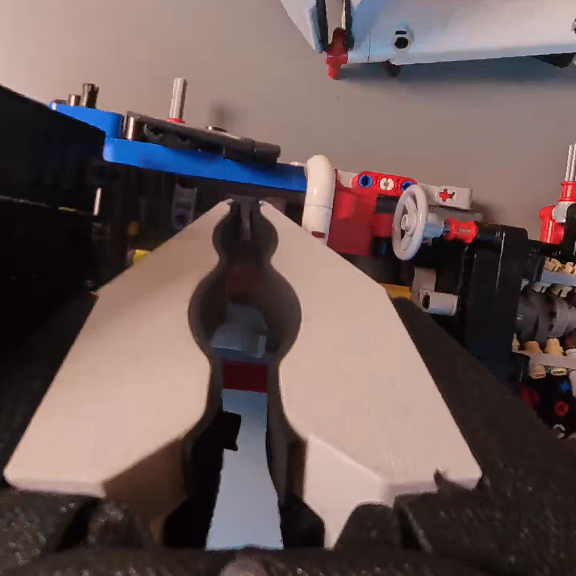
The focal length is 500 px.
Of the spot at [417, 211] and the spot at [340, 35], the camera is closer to the spot at [417, 211].
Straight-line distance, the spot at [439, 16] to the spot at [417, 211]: 88 millimetres.
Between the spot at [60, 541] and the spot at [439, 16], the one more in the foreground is the spot at [60, 541].
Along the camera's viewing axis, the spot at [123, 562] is 53 millimetres out.
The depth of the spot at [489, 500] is 67 millimetres.
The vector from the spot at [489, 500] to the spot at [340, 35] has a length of 162 millimetres.
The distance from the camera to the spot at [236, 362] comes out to 152 millimetres.
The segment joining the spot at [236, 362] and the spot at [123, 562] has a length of 99 millimetres.
